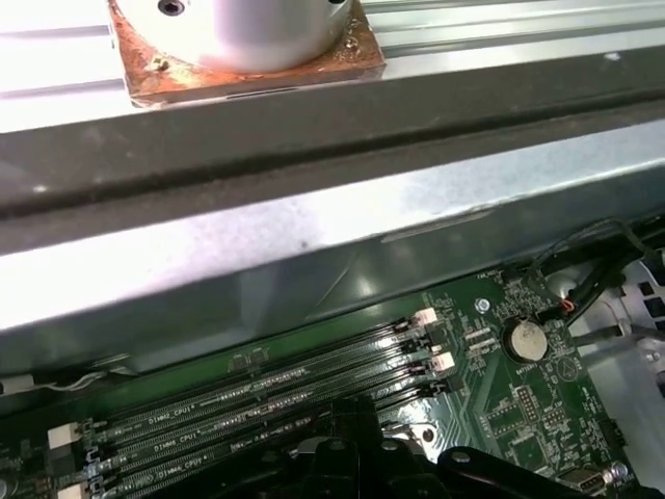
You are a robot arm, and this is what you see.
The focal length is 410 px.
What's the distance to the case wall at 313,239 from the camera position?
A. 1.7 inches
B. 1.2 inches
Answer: A. 1.7 inches
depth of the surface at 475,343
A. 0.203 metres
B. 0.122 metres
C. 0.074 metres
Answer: A. 0.203 metres
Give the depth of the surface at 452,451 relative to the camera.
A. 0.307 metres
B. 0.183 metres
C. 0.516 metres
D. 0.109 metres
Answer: D. 0.109 metres
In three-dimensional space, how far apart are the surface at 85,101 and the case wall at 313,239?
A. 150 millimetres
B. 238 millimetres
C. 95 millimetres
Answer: B. 238 millimetres
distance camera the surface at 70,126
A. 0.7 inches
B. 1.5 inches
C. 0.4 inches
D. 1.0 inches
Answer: B. 1.5 inches
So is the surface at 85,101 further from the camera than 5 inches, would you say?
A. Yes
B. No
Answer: A. Yes
